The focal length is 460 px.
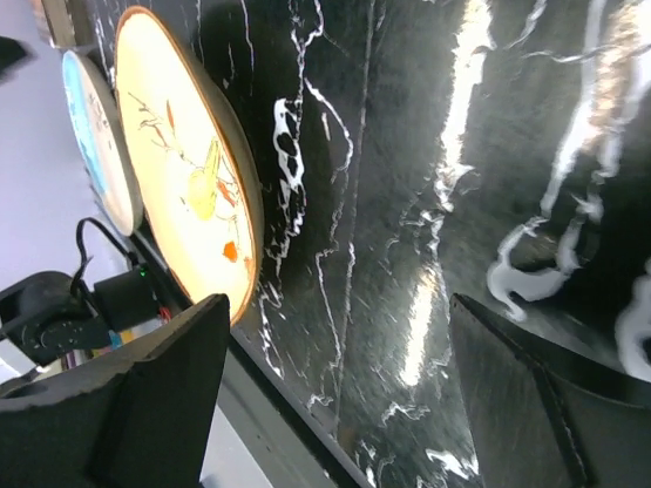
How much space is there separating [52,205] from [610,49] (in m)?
0.80

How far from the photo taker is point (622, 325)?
4.56 inches

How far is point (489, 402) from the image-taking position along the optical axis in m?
0.11

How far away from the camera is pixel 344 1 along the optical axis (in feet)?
0.53

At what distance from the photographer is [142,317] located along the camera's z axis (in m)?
0.52

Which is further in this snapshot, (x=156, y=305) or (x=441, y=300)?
(x=156, y=305)

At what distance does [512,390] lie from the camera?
0.303ft

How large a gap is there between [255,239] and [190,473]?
0.418ft

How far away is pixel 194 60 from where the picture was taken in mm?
224

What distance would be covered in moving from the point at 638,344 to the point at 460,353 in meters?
0.04

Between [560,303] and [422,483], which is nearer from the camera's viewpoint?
[560,303]

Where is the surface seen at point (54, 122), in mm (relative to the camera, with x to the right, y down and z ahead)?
(-391, -175, 672)

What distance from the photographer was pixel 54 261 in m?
0.78

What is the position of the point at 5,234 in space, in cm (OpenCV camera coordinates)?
(-48.7, -1.5, 71.0)

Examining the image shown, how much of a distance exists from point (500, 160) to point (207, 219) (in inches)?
8.94

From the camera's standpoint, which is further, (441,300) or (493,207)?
(441,300)

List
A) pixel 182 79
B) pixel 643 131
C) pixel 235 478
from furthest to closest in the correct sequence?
pixel 235 478, pixel 182 79, pixel 643 131

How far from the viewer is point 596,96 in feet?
0.34

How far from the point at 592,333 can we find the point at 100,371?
0.12m

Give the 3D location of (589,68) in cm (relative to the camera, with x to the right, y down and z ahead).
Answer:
(6.1, -4.1, 10.3)

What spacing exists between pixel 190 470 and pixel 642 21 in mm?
144

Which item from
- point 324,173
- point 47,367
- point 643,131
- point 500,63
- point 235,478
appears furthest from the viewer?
point 235,478

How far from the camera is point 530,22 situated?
0.363 feet
